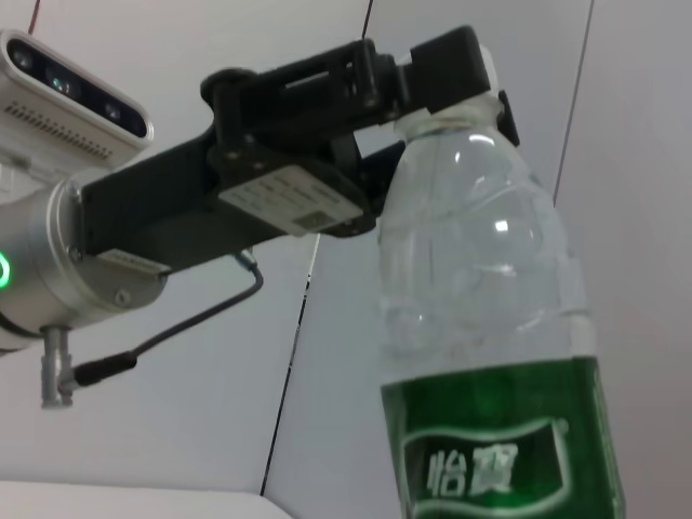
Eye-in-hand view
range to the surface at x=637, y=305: 51 centimetres
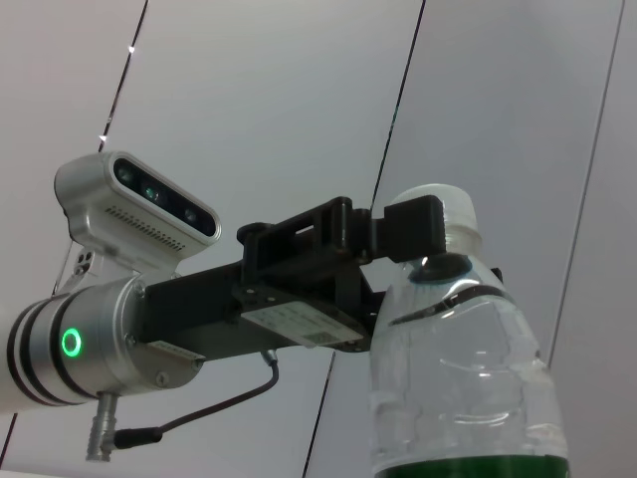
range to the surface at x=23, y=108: 75 centimetres
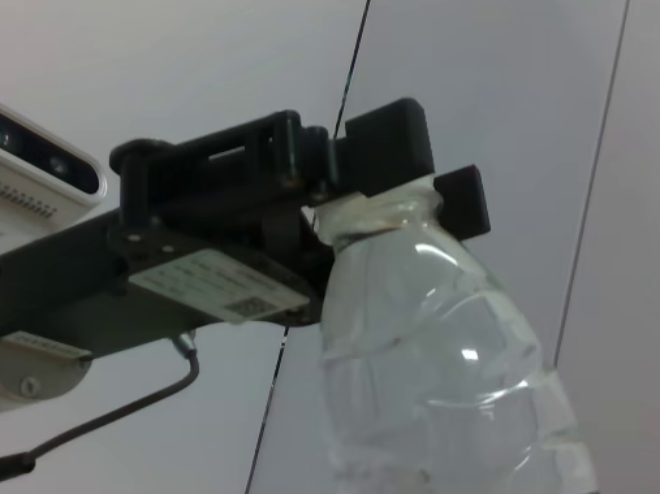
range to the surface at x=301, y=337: 89 centimetres
